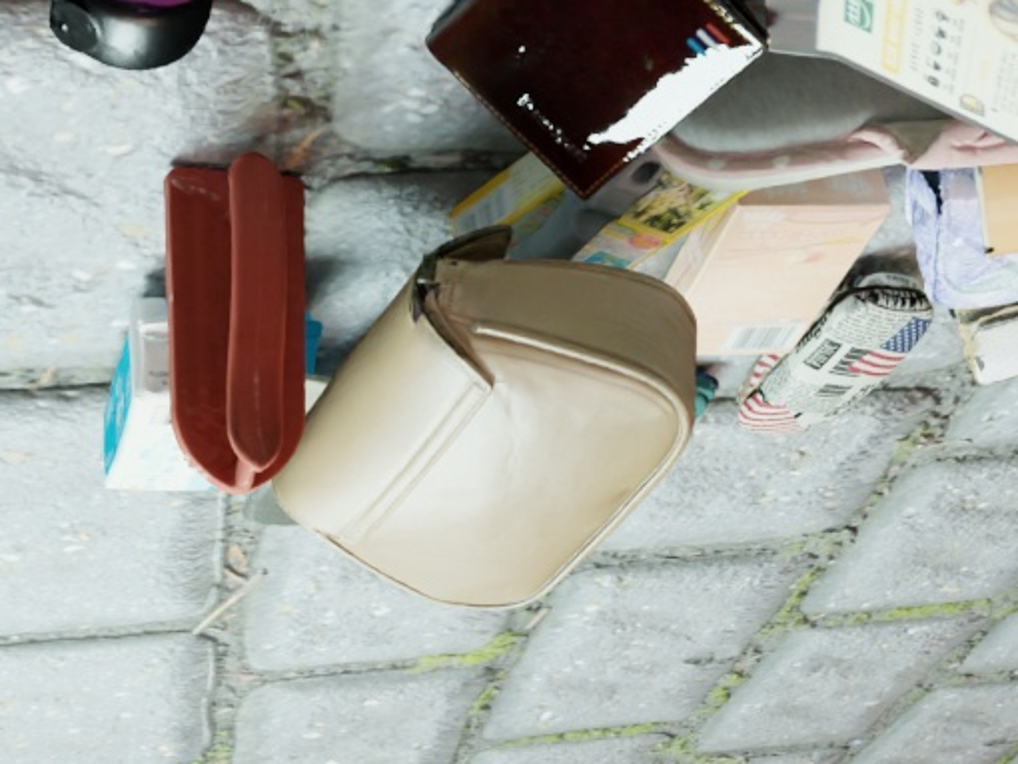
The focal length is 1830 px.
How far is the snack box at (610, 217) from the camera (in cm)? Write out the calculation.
Edge pixels: (449, 225), (735, 195)
True size ≈ 13.6 cm
Size in pixels = √((735 - 449)² + (225 - 195)²) = 288 px
Distance from the camera = focal length × true size / size in pixels = 1830 × 13.6 / 288 = 86.4 cm
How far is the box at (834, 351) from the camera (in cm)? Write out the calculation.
Edge pixels: (748, 430), (916, 278)
True size ≈ 13.1 cm
Size in pixels = √((916 - 748)² + (430 - 278)²) = 227 px
Distance from the camera = focal length × true size / size in pixels = 1830 × 13.1 / 227 = 105.6 cm
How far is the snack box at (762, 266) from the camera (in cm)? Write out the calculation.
Edge pixels: (696, 322), (885, 184)
True size ≈ 12.3 cm
Size in pixels = √((885 - 696)² + (322 - 184)²) = 234 px
Distance from the camera = focal length × true size / size in pixels = 1830 × 12.3 / 234 = 96.2 cm
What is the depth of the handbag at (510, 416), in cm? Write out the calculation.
Edge pixels: (623, 268), (408, 590)
True size ≈ 17.4 cm
Size in pixels = √((623 - 408)² + (590 - 268)²) = 387 px
Distance from the camera = focal length × true size / size in pixels = 1830 × 17.4 / 387 = 82.3 cm
